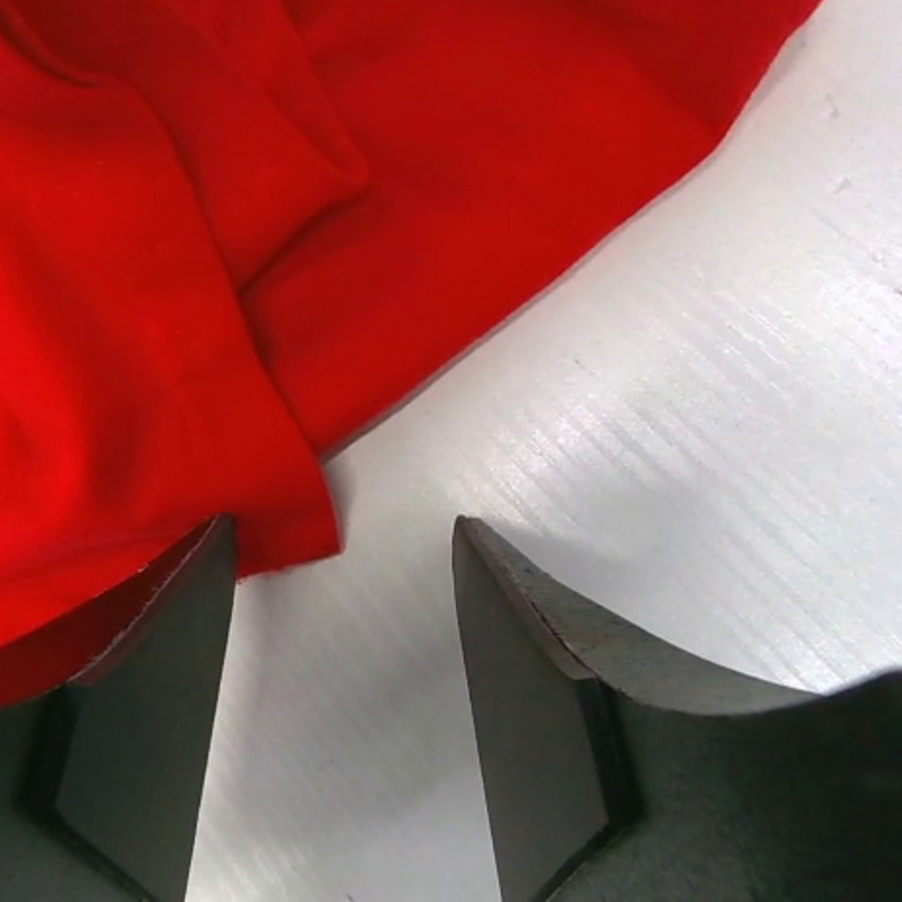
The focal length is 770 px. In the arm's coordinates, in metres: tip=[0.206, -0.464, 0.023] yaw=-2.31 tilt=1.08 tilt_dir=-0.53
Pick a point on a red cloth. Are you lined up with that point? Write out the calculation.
Red cloth: at (92, 244)
Where the gripper would land if lowered straight down: (357, 536)
Offset right in the picture ≈ -0.045 m
Offset up in the picture ≈ 0.058 m
Picture right, in the arm's axes = (cos(yaw), sin(yaw)) = (cos(-2.31), sin(-2.31)) = (-0.674, -0.739)
Picture up, in the arm's axes = (-sin(yaw), cos(yaw)) = (0.739, -0.674)
Move = offset right × picture right + offset up × picture up = -0.045 × (-0.674, -0.739) + 0.058 × (0.739, -0.674) = (0.073, -0.006) m
New position = tip + move = (0.206, -0.464) + (0.073, -0.006) = (0.279, -0.470) m
Length of the move = √(0.073² + (-0.006)²) = 0.073 m
Lined up (within 0.02 m)? 0.073 ≥ 0.02, so no
